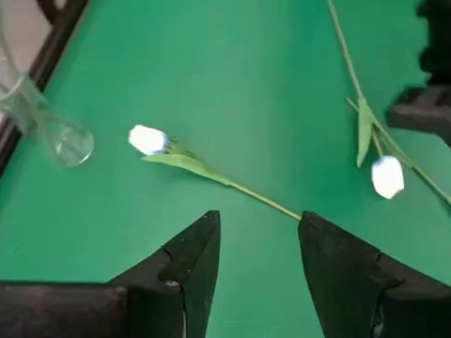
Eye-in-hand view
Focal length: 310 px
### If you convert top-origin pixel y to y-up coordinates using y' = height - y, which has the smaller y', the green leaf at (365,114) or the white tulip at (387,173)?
The white tulip.

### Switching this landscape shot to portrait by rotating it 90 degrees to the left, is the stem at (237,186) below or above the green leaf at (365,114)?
Below.

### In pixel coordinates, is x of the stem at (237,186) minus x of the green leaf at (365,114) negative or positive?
Negative.

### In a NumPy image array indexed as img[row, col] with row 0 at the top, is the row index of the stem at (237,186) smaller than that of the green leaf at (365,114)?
No.

